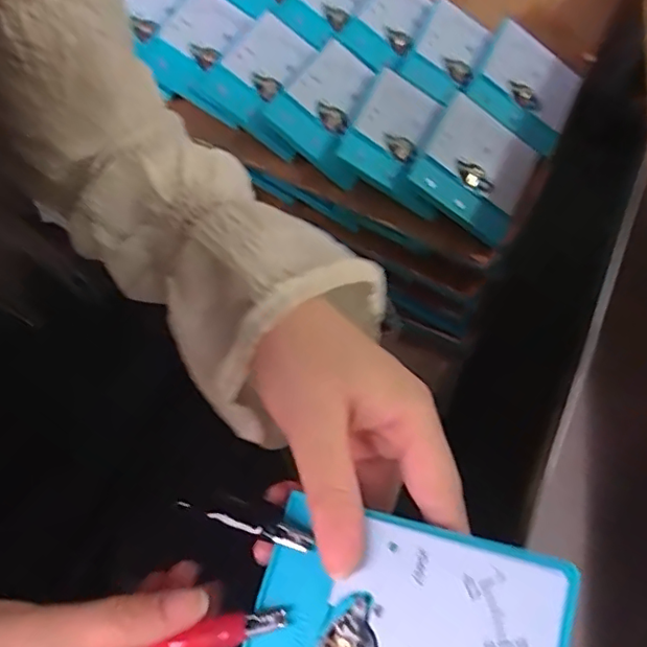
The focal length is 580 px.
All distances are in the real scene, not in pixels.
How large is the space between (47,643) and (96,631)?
0.02 metres

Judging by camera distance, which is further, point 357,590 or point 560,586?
point 357,590

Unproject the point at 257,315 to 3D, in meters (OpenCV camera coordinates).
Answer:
(-0.026, -0.003, 0.234)

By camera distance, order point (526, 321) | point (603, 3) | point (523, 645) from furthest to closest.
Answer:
point (603, 3)
point (526, 321)
point (523, 645)

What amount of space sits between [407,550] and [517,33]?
0.52 metres

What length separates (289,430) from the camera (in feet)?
0.72

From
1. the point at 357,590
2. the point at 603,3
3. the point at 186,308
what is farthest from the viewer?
the point at 603,3

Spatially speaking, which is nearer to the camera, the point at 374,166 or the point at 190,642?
the point at 190,642

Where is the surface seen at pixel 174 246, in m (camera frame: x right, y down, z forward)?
(-0.074, -0.038, 0.295)

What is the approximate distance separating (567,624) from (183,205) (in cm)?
24.7

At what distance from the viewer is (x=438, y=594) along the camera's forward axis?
19.6 centimetres

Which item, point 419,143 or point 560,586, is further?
point 419,143

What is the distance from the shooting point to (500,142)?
0.52 m

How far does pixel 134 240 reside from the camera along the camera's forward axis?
12.34 inches

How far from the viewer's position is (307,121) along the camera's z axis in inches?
20.39

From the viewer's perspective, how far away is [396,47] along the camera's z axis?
565 millimetres

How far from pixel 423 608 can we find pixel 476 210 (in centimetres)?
37.1

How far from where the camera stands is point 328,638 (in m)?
0.20

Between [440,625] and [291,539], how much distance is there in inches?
2.60

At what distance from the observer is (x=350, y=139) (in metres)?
0.50

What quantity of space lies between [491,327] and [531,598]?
424mm

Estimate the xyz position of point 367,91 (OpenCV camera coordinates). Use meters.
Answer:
(0.040, -0.205, 0.529)

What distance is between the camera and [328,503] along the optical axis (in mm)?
214
